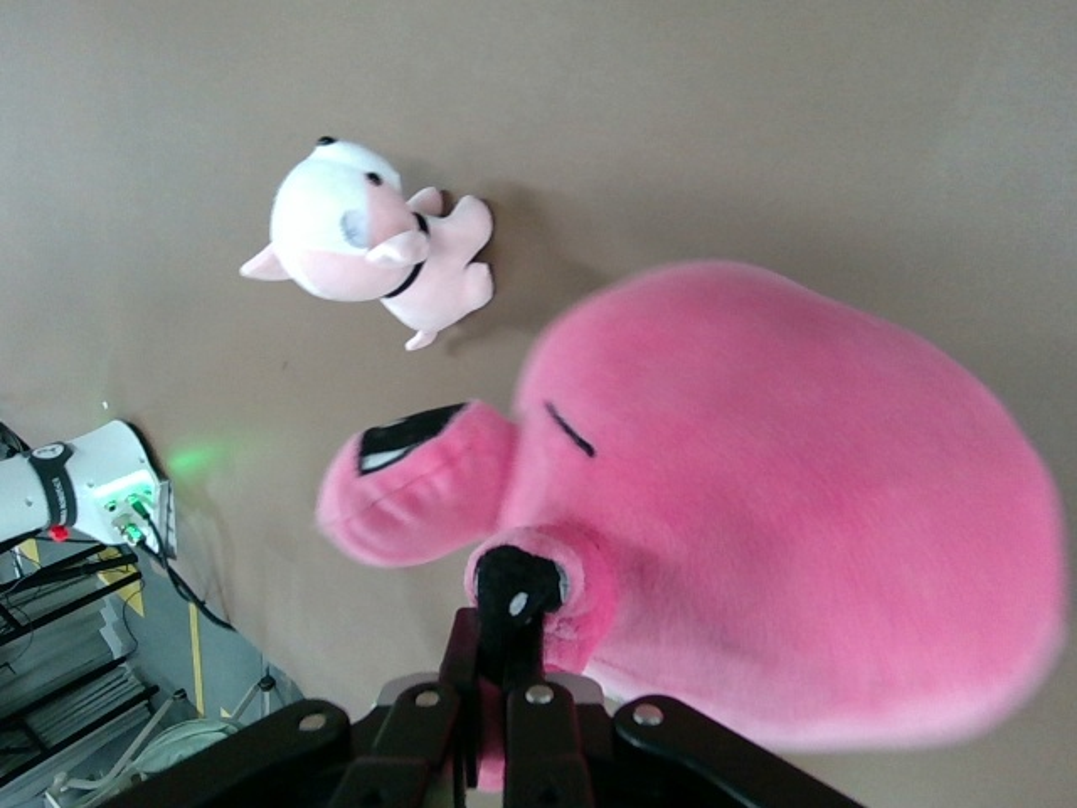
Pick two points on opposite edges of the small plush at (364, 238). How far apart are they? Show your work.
Actual size ≈ 18.9 cm
Edges: (275, 199), (492, 295)
Apparent size = √((492 - 275)² + (295 - 199)²) = 237 px
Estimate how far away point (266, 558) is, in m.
0.926
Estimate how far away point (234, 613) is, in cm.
103.5
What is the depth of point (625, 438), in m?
0.210
